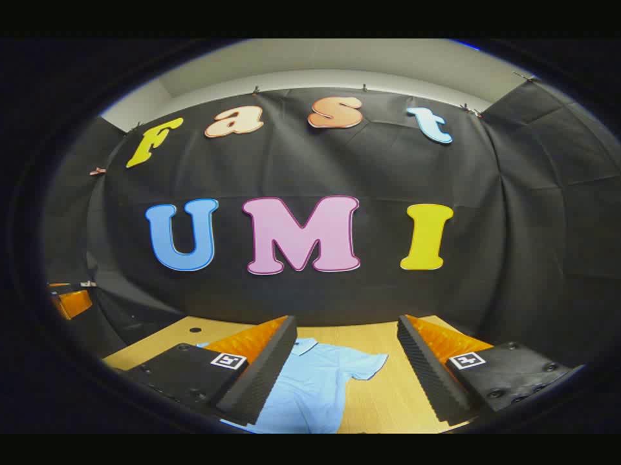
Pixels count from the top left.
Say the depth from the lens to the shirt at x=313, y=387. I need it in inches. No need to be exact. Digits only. 13
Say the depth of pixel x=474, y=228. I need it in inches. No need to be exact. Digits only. 23
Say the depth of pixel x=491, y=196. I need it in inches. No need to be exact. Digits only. 21
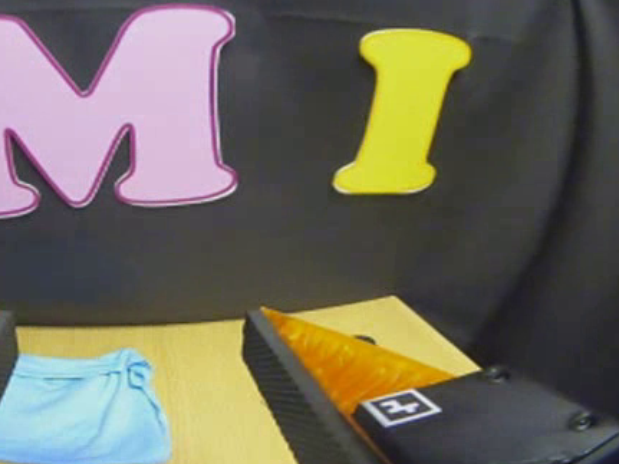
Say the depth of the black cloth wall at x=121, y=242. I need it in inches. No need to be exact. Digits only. 21
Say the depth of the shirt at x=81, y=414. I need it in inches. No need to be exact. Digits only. 20
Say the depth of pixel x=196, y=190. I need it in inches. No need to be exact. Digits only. 21
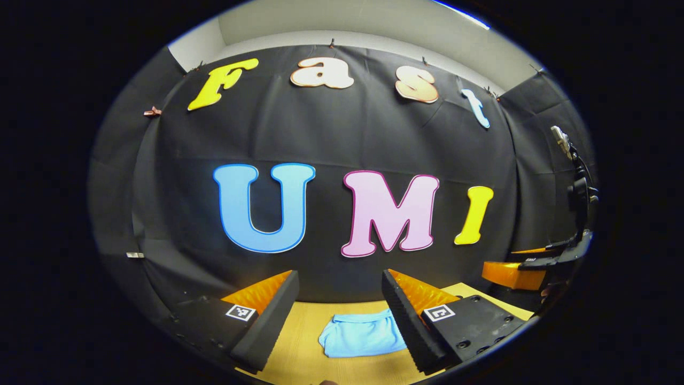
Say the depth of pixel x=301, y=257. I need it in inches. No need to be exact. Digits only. 20
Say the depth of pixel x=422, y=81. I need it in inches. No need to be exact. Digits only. 22
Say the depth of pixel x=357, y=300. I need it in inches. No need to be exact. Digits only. 23
